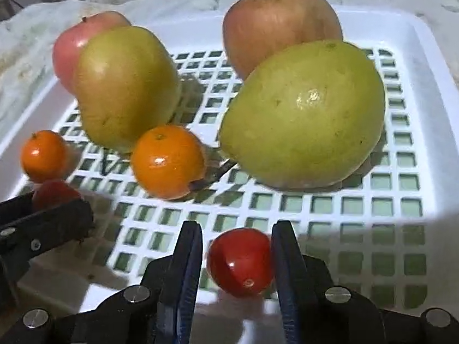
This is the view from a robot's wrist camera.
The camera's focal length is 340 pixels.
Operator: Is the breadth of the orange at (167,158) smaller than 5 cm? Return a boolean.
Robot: True
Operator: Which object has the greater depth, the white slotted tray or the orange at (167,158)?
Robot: The orange.
